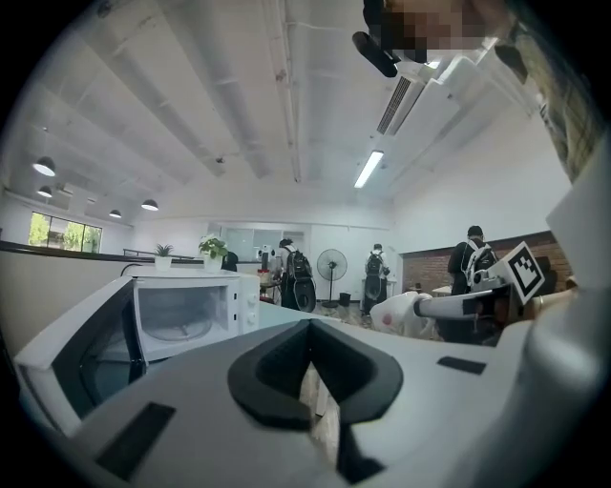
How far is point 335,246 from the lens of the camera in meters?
3.885

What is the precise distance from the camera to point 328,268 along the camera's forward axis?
3.563m

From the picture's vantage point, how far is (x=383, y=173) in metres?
3.212

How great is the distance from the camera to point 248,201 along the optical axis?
3.967 meters

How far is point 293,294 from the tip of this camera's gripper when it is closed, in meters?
1.775

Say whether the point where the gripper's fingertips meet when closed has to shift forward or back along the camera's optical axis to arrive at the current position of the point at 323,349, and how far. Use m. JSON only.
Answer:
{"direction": "back", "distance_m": 0.026}

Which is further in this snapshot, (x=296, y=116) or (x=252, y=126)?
(x=252, y=126)

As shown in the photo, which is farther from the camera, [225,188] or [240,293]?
[225,188]

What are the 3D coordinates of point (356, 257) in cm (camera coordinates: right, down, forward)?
(134.2, 33.9, 384.0)

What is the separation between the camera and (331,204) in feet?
13.060

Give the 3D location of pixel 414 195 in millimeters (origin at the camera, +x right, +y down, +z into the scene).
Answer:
(2703, -1260, 3052)

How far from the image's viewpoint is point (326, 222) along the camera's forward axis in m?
3.935

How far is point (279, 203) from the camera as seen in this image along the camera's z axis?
3.981 m

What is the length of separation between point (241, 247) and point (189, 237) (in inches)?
67.21

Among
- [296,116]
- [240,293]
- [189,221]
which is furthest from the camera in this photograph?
[189,221]

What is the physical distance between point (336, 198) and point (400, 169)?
1.853 metres

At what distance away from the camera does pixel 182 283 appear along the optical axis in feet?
1.050

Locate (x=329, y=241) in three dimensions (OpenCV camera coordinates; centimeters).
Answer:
(60.5, -10.7, 390.4)

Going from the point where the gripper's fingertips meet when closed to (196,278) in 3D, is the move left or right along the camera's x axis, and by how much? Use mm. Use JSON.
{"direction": "left", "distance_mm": 334}

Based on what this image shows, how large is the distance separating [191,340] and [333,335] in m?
0.507

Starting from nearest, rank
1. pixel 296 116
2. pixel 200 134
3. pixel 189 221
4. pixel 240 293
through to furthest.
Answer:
1. pixel 240 293
2. pixel 296 116
3. pixel 200 134
4. pixel 189 221

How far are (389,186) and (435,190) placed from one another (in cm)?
151.9

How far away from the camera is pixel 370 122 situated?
1.919 metres

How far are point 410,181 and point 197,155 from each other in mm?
5476

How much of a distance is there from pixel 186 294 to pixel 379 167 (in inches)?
154.56

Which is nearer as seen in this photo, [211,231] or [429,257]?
[429,257]

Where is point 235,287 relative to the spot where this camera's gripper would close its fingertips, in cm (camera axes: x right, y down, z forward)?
(-26.6, 9.7, 36.4)
